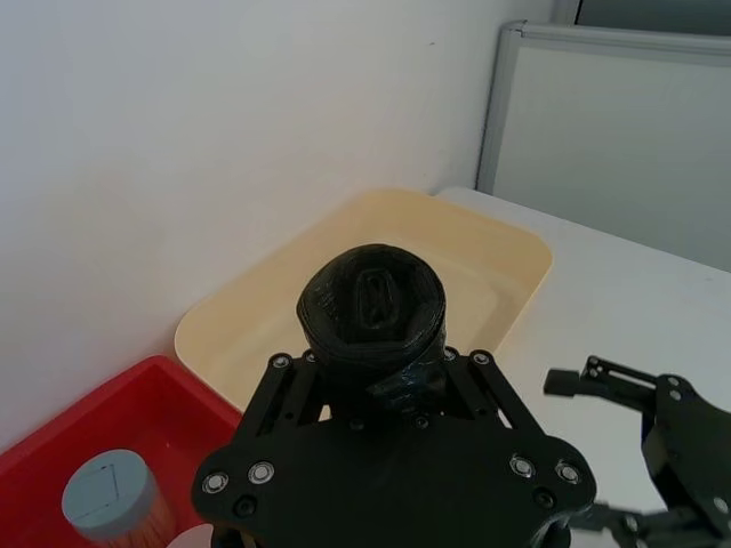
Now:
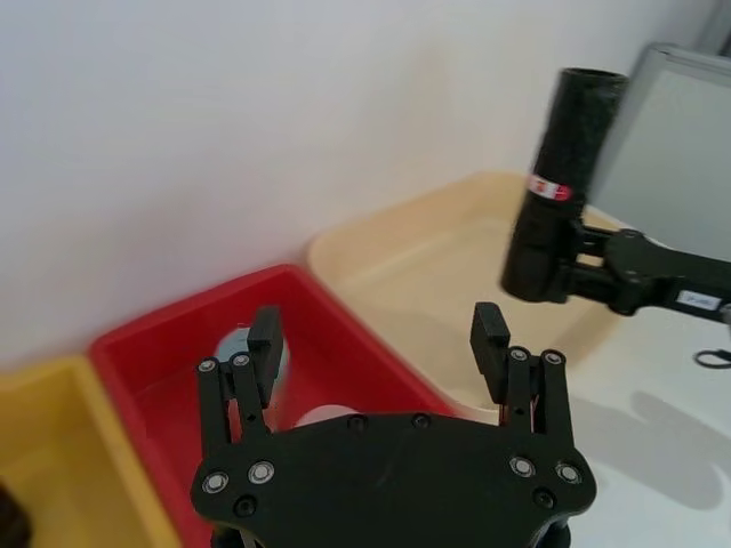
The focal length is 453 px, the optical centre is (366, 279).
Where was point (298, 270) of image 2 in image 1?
[165, 360]
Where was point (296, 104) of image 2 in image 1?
[100, 196]
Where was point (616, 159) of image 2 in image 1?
[503, 140]
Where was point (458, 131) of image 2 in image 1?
[317, 164]
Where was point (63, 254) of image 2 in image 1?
out of view
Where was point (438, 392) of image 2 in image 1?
hidden
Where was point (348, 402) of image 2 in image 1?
hidden
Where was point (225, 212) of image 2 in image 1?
[54, 329]
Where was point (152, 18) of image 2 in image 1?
out of view
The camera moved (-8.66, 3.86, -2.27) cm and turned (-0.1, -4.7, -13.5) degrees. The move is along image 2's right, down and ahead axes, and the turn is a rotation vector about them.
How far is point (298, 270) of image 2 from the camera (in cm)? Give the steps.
Same point in image 1: (165, 360)
Lens distortion: small
Corrected for the turn = (165, 360) rotated by (0.1, 4.7, 13.5) degrees = (195, 313)
Parallax in x = 195 − 298 = -103 px
Pixels from centre = 195 − 366 = -171 px
Depth = (focal length × move right − pixels from centre × move ahead) / parallax = (453 × (-8.66) − (-171) × (-2.27)) / (-103) = (-3922.98 − 388.17) / (-103) = -4311.15 / (-103) = 41.9 cm
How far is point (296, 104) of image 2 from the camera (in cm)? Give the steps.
Same point in image 1: (100, 196)
Lens distortion: small
Corrected for the turn = (100, 196) rotated by (0.1, 4.7, 13.5) degrees = (173, 145)
Parallax in x = 173 − 296 = -123 px
Pixels from centre = 173 − 366 = -193 px
Depth = (focal length × move right − pixels from centre × move ahead) / parallax = (453 × (-8.66) − (-193) × (-2.27)) / (-123) = (-3922.98 − 438.11) / (-123) = -4361.09 / (-123) = 35.5 cm
